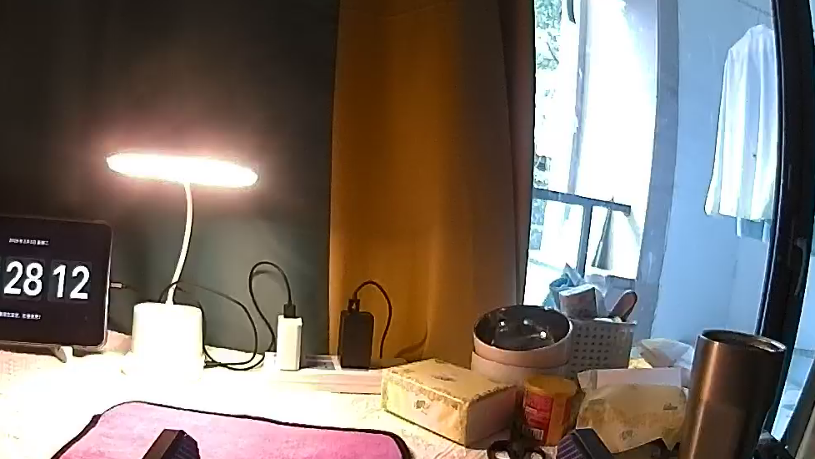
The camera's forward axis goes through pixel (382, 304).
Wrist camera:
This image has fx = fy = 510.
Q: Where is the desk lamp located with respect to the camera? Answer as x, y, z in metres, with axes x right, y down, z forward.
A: (-0.261, 0.054, 0.601)
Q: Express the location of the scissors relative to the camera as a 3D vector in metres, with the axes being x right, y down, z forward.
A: (0.131, 0.158, 0.479)
